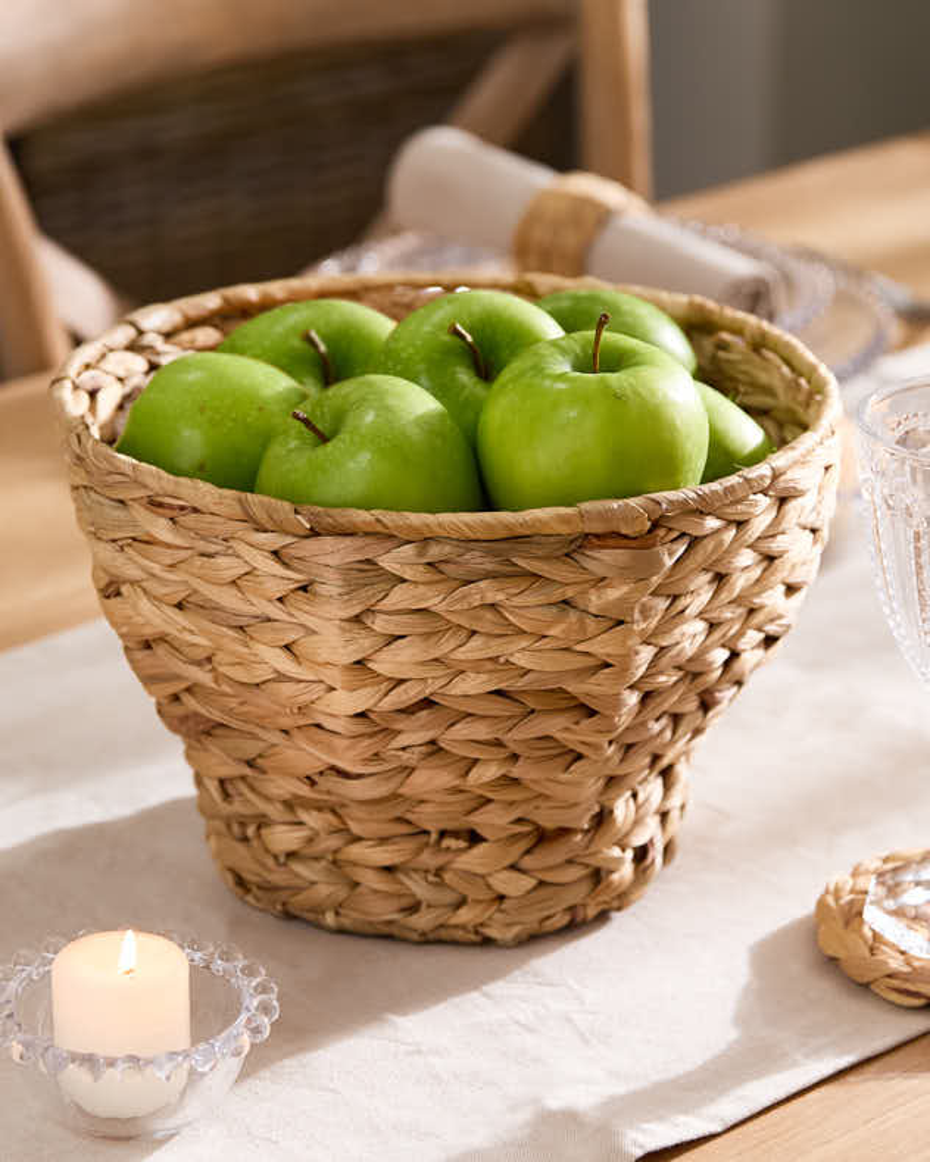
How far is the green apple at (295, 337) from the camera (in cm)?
140.4
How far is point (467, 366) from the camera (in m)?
1.36
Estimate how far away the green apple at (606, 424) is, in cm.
127.6
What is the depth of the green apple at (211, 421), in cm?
133.6
